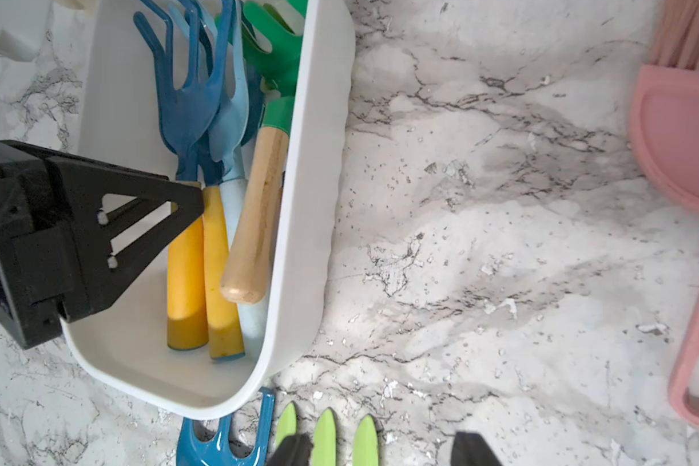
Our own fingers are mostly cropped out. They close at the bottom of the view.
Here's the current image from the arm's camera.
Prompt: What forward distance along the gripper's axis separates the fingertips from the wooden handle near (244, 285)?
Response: That'd be 9.4 centimeters.

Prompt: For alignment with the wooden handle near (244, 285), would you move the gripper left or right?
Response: The wooden handle near (244, 285)? left.

